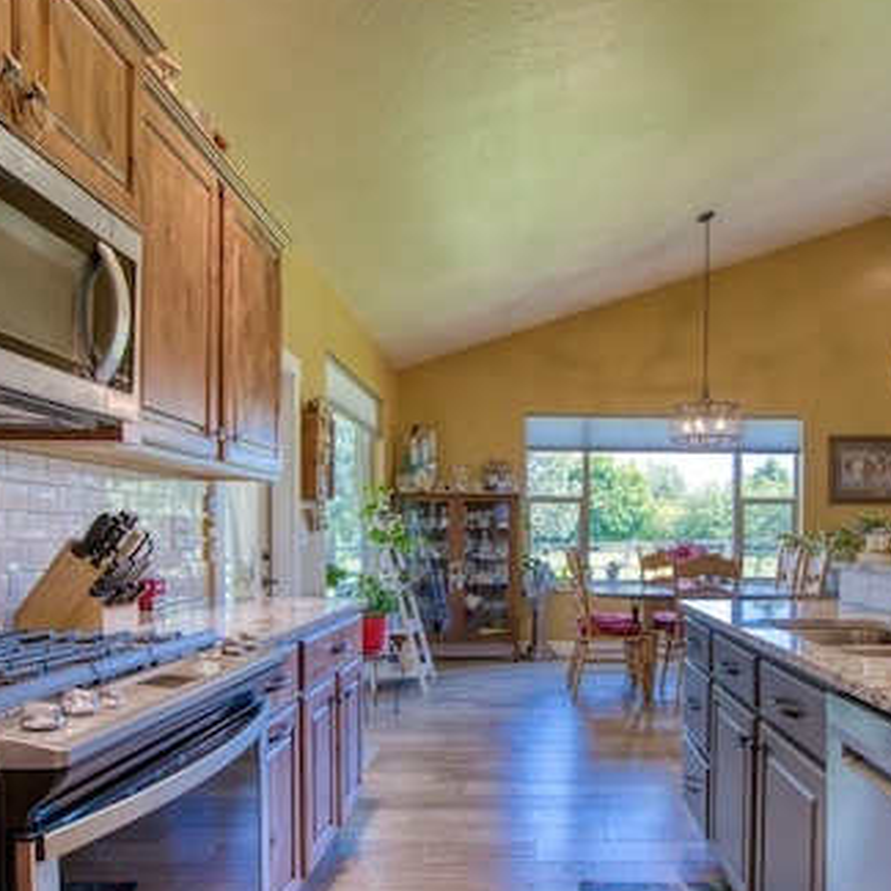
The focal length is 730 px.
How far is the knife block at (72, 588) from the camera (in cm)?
177.0
